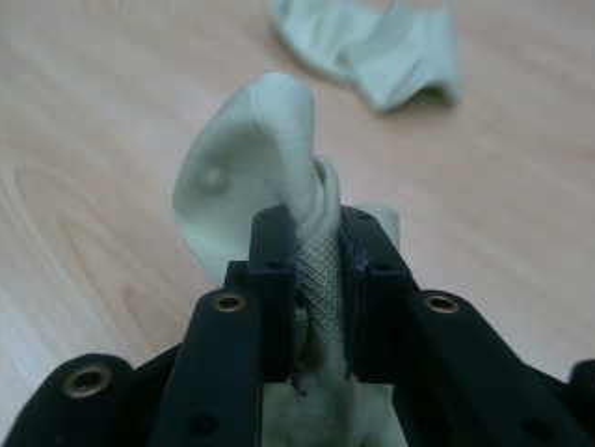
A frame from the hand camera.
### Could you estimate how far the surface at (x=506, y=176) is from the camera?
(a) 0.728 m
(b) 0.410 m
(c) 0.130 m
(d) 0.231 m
(d) 0.231 m

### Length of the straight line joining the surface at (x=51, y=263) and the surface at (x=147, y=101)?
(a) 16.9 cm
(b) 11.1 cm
(b) 11.1 cm

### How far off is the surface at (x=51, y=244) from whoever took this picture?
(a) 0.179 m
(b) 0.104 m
(a) 0.179 m

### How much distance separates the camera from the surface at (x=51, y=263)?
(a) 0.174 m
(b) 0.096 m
(a) 0.174 m

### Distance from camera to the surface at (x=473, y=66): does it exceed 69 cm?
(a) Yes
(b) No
(b) No

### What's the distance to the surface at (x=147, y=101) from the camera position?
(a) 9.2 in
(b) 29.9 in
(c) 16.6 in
(a) 9.2 in

